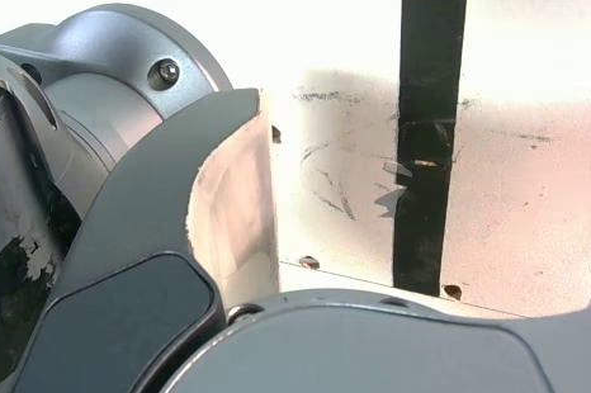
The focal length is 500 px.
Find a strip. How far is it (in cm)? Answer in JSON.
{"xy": [431, 110], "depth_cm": 18.1}
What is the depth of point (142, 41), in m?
0.199
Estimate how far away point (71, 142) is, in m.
0.159
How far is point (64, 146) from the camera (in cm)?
15.4
